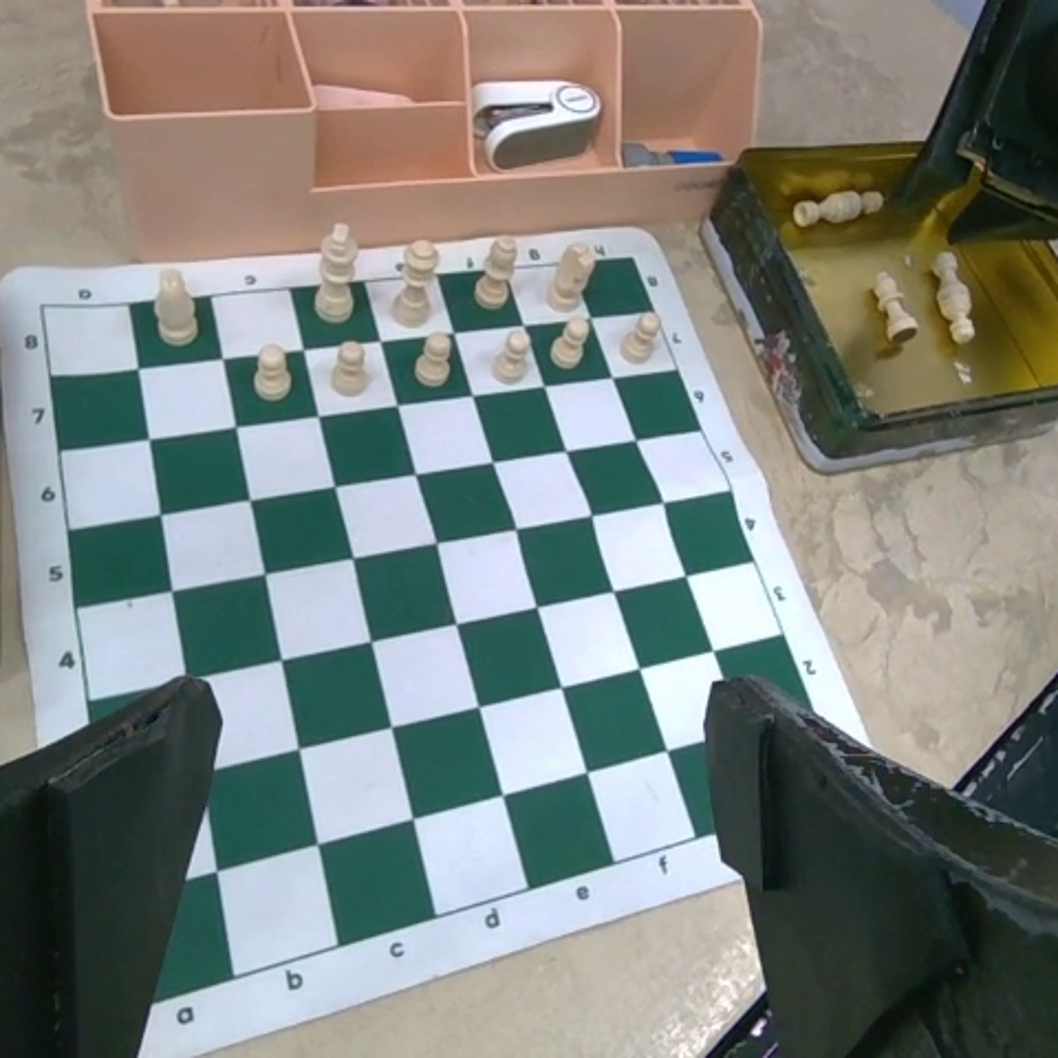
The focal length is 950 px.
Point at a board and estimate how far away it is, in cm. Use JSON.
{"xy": [459, 571], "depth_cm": 41.5}
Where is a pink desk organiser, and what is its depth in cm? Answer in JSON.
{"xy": [252, 166], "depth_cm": 41.2}
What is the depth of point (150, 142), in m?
0.39
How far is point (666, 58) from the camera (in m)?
0.50
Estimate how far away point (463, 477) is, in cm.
43.5
